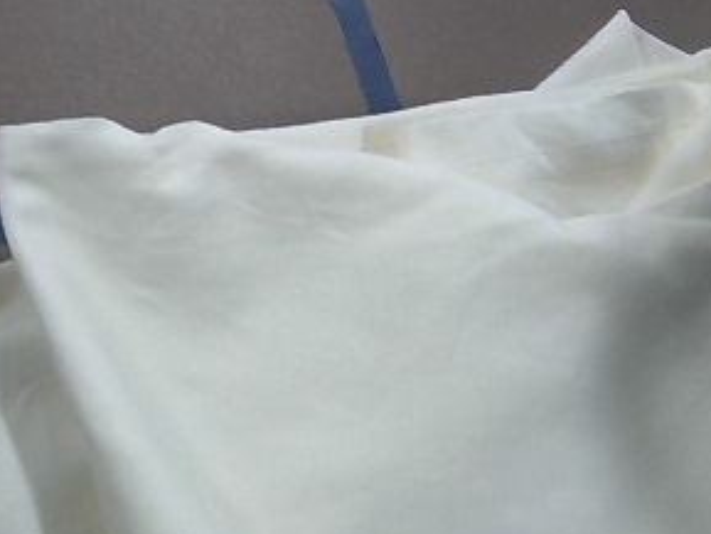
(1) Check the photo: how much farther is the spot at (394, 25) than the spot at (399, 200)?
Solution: ~0.057 metres
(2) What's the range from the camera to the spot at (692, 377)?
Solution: ~0.290 metres
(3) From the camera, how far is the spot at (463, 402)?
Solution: ~0.262 metres
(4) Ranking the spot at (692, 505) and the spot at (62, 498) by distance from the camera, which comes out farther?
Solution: the spot at (692, 505)
